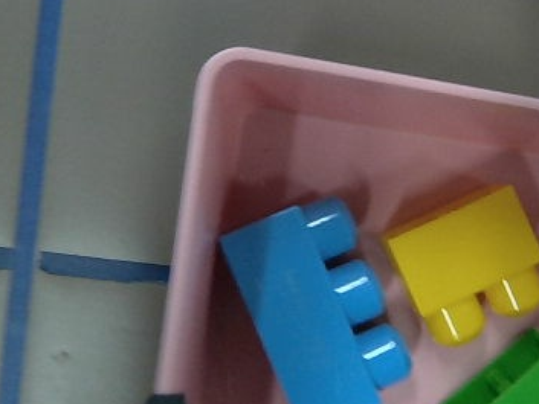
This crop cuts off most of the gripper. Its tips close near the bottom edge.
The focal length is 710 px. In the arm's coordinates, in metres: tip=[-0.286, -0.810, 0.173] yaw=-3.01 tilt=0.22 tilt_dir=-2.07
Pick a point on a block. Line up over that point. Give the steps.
Block: pixel (307, 305)
Spot straight below the gripper: (341, 303)
Offset right in the picture ≈ -0.014 m
Offset up in the picture ≈ -0.001 m
Picture right, in the arm's axes = (cos(yaw), sin(yaw)) = (cos(-3.01), sin(-3.01)) = (-0.991, -0.131)
Picture up, in the arm's axes = (-sin(yaw), cos(yaw)) = (0.131, -0.991)
Move = offset right · picture right + offset up · picture up = -0.014 · (-0.991, -0.131) + (-0.001) · (0.131, -0.991) = (0.014, 0.003) m
New position = tip + move = (-0.286, -0.810) + (0.014, 0.003) = (-0.272, -0.807) m
Length of the move = √(0.014² + 0.003²) = 0.014 m
Lined up before moving (within 0.02 m)? 0.014 < 0.02, so yes
